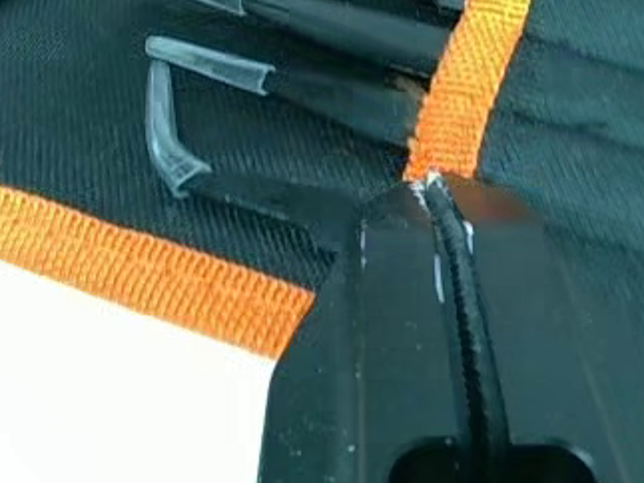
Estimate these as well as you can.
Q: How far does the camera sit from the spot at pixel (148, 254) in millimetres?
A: approximately 107 millimeters
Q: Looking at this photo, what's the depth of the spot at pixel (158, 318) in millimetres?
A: approximately 104 millimeters
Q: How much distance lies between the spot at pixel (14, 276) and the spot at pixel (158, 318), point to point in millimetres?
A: approximately 19 millimeters
